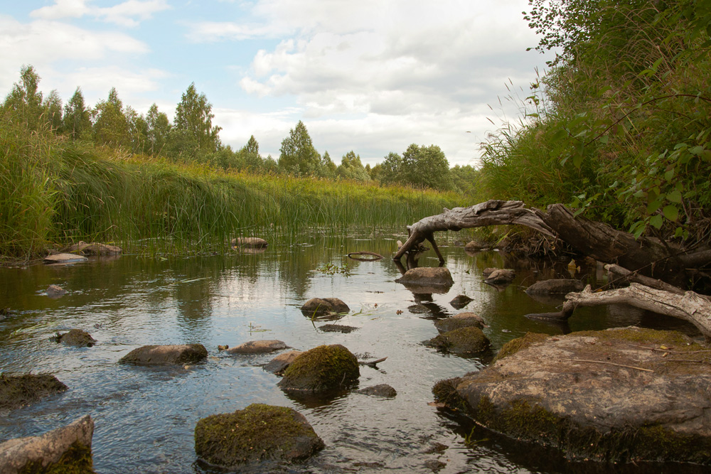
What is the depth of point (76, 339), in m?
3.723
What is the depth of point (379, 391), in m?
2.893
